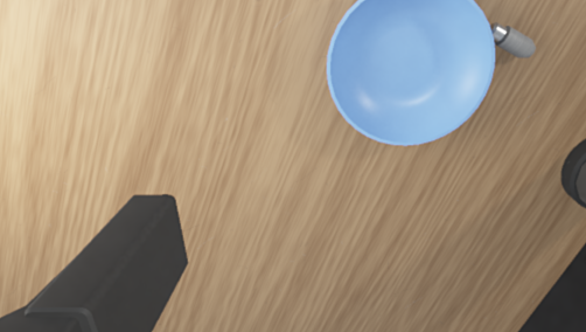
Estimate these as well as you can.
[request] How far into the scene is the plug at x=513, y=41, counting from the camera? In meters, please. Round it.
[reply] Looks like 0.32 m.
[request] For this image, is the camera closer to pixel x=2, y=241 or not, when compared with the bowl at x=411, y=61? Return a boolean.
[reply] False
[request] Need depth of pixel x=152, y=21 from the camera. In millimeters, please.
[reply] 357 mm from the camera.
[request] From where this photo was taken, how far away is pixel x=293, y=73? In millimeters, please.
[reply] About 369 mm.
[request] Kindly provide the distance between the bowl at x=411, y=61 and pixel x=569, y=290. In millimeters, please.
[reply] About 550 mm apart.
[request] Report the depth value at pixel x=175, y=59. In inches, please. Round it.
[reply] 15 in from the camera.
